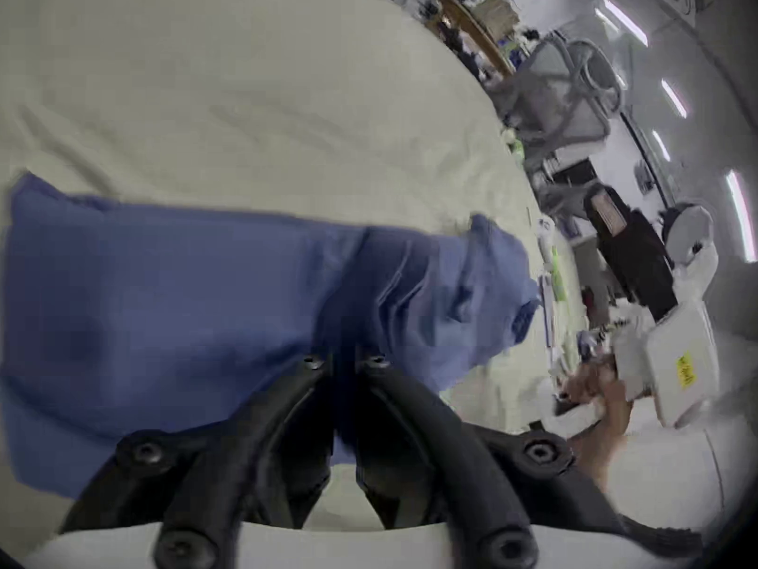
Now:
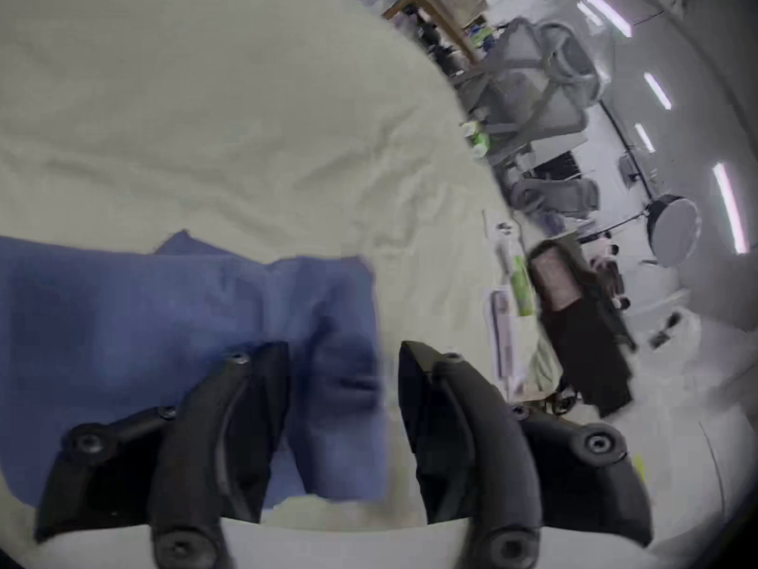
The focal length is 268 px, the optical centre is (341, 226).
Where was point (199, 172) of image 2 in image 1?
[387, 150]
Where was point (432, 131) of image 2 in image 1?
[486, 137]
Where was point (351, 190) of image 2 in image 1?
[460, 179]
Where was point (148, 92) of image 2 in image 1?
[334, 77]
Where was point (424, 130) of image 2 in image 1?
[482, 136]
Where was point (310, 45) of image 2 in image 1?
[405, 57]
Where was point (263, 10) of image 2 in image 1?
[366, 20]
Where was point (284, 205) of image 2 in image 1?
[434, 184]
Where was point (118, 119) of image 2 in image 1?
[323, 94]
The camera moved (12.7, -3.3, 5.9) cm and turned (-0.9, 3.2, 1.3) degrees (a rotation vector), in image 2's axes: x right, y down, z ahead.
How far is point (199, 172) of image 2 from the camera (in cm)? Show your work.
In image 1: (387, 150)
Lens distortion: too large to triangulate
Depth by eye ≈ 17.0 cm
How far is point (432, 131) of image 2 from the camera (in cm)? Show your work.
In image 1: (486, 137)
Lens distortion: too large to triangulate
Depth by eye ≈ 54.9 cm
